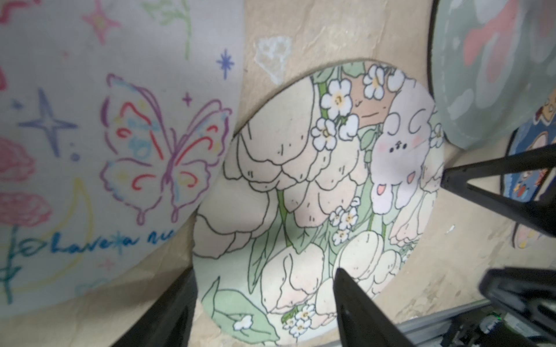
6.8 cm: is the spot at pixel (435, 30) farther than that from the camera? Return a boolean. True
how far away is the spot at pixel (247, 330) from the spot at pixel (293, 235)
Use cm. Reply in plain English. About 6.1 cm, straight-line.
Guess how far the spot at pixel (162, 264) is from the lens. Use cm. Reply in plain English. Depth: 7.9 cm.
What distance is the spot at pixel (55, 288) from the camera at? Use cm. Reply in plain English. Around 6.7 cm.
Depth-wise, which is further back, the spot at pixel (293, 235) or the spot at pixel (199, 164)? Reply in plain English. The more distant is the spot at pixel (293, 235).
